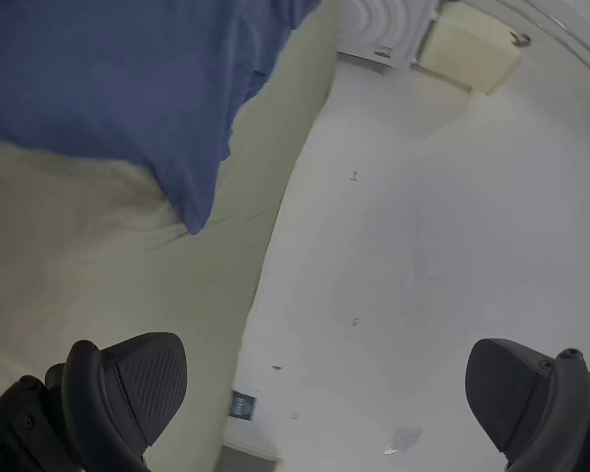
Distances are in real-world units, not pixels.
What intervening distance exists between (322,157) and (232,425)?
149.7cm

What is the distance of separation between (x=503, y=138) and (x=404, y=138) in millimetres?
652

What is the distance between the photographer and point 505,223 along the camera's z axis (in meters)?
1.00

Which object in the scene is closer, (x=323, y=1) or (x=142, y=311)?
(x=142, y=311)

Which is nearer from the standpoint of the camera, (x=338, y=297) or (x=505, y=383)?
(x=505, y=383)

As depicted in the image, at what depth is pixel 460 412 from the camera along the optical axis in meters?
0.99

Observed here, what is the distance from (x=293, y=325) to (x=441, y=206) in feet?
2.94

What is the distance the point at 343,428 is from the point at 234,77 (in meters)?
1.50

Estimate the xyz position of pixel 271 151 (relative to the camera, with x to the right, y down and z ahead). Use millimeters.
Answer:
(-66, -227, 659)

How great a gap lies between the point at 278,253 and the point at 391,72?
44.83 inches

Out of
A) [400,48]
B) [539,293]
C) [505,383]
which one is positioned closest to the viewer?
[505,383]

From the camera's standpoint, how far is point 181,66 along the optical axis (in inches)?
8.83

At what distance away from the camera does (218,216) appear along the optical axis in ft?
1.59

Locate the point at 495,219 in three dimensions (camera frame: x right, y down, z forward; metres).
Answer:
(1.028, -0.072, 1.014)

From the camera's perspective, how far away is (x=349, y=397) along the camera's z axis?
3.515 feet

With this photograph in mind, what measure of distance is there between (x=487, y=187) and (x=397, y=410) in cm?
127.3

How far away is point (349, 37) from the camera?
0.89 meters

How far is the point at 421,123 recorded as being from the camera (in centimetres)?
108.2

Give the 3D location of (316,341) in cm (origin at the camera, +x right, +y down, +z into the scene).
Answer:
(9.0, 48.6, 109.8)

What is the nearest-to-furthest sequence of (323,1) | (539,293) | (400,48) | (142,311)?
1. (142,311)
2. (323,1)
3. (400,48)
4. (539,293)

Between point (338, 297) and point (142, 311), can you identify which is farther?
point (338, 297)

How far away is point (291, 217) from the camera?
112.7 cm

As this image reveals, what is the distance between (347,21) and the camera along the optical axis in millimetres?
786
